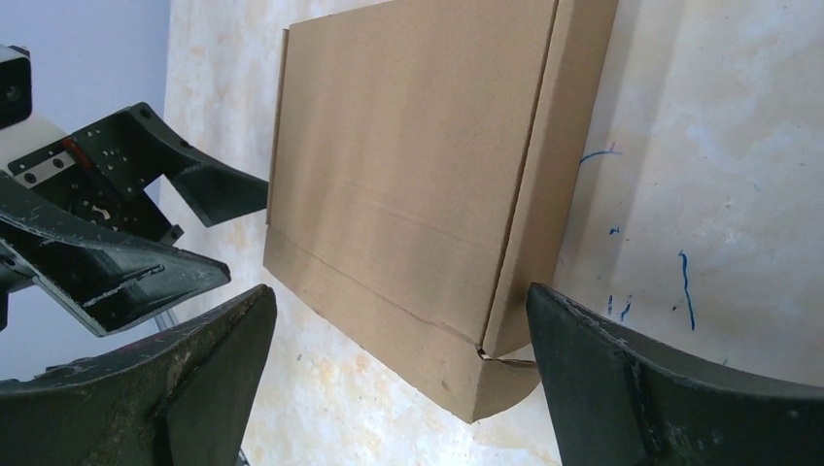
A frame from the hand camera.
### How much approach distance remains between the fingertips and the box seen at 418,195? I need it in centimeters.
That'd be 4.4 cm.

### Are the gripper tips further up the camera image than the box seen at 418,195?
No.

